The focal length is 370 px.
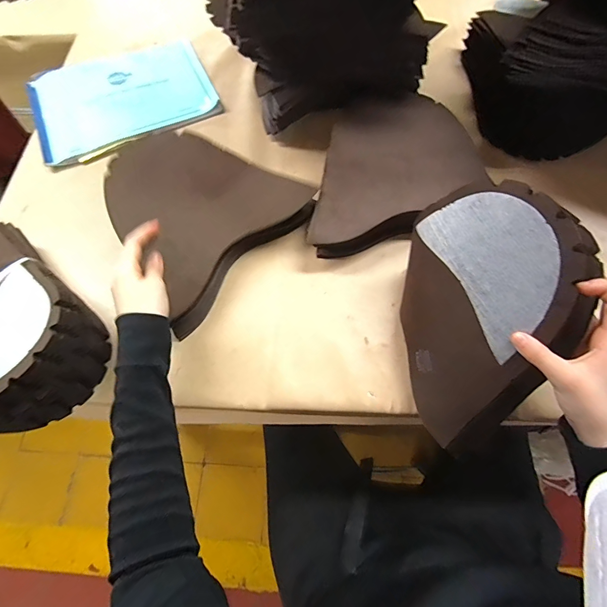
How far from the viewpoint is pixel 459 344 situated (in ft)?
1.23

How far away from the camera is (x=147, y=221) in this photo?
0.45 metres

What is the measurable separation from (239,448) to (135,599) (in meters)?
0.88

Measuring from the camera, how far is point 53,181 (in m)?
0.59

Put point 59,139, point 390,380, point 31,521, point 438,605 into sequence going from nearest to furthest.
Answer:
point 438,605 < point 390,380 < point 59,139 < point 31,521

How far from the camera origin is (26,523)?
104.1cm

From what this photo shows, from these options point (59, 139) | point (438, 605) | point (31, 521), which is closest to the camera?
point (438, 605)

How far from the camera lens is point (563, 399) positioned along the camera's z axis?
32.2 cm

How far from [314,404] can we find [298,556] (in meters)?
0.27

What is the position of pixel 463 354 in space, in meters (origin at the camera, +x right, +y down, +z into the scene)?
(0.164, 0.052, 0.374)

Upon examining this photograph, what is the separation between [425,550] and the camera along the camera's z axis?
453mm

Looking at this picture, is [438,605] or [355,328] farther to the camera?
[355,328]

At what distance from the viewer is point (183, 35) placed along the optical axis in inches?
26.57

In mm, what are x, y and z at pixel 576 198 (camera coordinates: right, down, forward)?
(396, -152, 524)

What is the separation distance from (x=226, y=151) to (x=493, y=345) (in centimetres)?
42.4

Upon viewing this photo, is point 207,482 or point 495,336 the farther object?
point 207,482

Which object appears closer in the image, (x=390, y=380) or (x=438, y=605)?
(x=438, y=605)

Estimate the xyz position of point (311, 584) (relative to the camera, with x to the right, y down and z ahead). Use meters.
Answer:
(0.011, 0.381, 0.502)

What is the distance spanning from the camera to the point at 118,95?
0.63m

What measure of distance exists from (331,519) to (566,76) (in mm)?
661

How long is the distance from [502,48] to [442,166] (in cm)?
21.5

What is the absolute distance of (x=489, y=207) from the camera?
33.4cm

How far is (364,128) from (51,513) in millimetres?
1285
